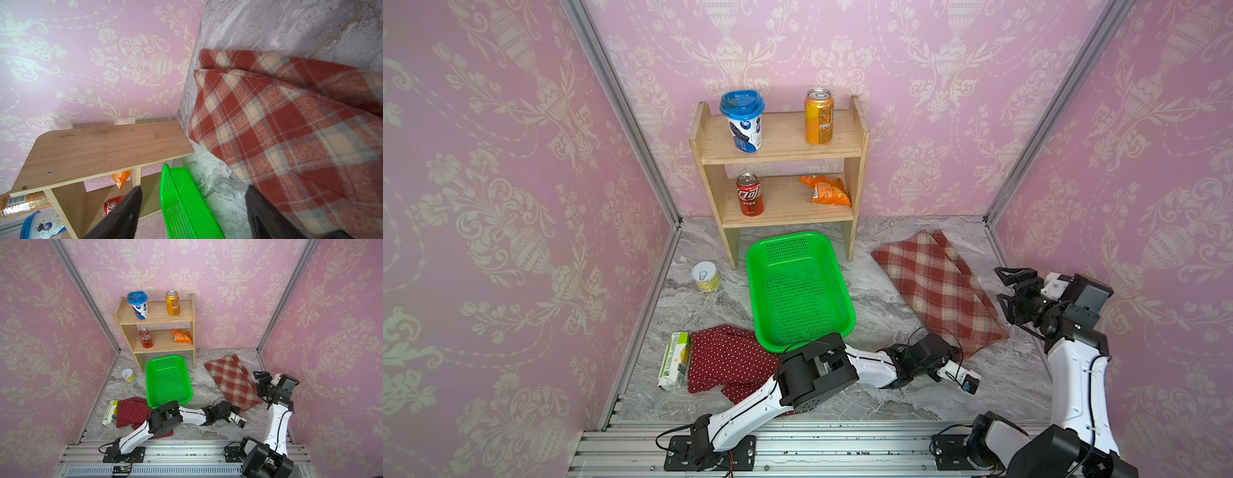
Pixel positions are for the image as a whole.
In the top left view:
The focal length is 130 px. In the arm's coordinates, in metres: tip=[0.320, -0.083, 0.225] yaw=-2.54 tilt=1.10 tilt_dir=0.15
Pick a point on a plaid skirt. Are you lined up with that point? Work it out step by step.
Plaid skirt: at (290, 124)
Spot straight below the gripper: (312, 151)
Error right in the image ~ -0.029 m
Error up in the image ~ 0.033 m
Image right, in the arm's axes = (cos(yaw), sin(yaw)) = (cos(-2.54), sin(-2.54)) = (-0.824, -0.566)
Image up, in the arm's axes = (-sin(yaw), cos(yaw)) = (0.566, -0.824)
Move = error right * image right + error up * image up = -0.029 * (-0.824, -0.566) + 0.033 * (0.566, -0.824) = (0.043, -0.011) m
Goal = tip + move = (0.320, -0.083) + (0.043, -0.011) = (0.363, -0.094) m
Distance to move = sqrt(0.043**2 + (-0.011)**2) = 0.044 m
Lined up (within 0.02 m)? 0.044 >= 0.02, so no
